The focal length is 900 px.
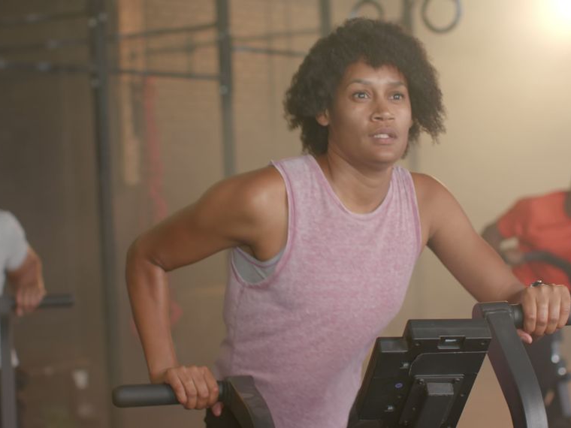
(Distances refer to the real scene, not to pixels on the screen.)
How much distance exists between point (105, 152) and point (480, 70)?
6.87ft

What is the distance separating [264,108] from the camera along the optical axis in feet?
18.2

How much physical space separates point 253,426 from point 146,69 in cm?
448

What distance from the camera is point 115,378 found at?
434 centimetres

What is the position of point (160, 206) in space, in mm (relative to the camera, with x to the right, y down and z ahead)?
(-746, -47, 5432)

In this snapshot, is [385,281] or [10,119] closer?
[385,281]

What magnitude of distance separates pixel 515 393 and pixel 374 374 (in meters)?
0.22

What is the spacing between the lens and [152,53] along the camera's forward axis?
5473mm

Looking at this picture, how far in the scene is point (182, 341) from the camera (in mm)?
5151

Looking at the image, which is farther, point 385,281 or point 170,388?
point 385,281

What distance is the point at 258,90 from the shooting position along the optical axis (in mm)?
5493

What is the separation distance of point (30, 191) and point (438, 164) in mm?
3074

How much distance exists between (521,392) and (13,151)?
19.3 ft

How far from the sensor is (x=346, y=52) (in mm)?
1740

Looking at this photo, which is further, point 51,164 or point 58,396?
point 51,164

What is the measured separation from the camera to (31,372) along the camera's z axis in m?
5.49

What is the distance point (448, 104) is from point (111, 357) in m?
2.25

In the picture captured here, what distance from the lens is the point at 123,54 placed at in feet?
18.6

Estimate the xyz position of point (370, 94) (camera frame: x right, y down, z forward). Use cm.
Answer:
(16, -23, 170)

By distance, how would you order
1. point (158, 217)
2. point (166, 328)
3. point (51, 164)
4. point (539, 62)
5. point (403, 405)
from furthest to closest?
point (51, 164)
point (158, 217)
point (539, 62)
point (166, 328)
point (403, 405)

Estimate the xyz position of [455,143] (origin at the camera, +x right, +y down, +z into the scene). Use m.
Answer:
(0.95, -0.40, 5.03)

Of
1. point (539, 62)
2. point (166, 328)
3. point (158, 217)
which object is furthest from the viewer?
point (158, 217)

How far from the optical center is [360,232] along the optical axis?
1676 millimetres
